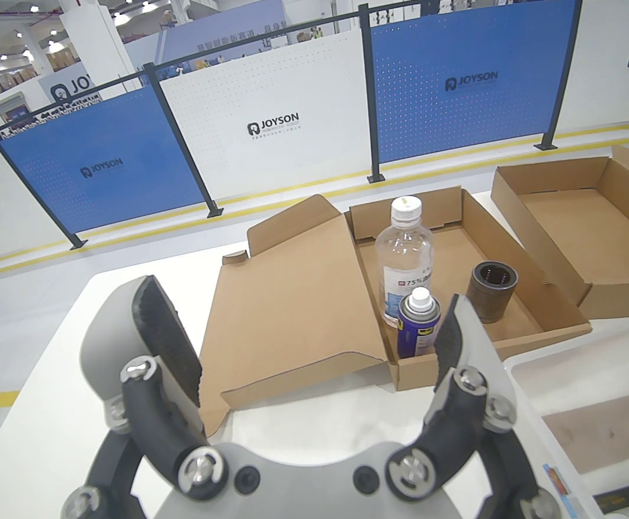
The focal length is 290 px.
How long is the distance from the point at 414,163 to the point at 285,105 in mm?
1183

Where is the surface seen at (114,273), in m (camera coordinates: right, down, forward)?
(-0.467, 0.032, 0.635)

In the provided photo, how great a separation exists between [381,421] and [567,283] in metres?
0.300

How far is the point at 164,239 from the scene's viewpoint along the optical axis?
2319mm

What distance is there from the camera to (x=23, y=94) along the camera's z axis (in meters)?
2.141

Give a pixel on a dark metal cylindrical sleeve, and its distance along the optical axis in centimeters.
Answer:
[493, 289], 33.7 centimeters

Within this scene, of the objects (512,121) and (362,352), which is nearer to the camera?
(362,352)

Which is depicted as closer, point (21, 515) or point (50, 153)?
point (21, 515)

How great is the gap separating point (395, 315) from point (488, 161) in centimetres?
248.8

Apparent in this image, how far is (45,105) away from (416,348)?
2.963 m

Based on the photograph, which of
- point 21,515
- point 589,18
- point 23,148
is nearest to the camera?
point 21,515

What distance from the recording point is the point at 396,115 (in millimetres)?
2233

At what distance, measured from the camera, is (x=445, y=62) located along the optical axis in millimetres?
2020

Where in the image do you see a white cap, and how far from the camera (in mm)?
(406, 210), 290 mm

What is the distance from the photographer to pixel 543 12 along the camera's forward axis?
183.3cm

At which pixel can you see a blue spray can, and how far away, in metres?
(417, 321), 0.295 metres

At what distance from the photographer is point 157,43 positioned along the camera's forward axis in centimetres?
213.4

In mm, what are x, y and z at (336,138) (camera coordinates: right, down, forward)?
(177, -962, 2317)

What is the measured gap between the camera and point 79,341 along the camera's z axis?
19.39 inches

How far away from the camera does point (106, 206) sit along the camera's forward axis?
247.5 centimetres
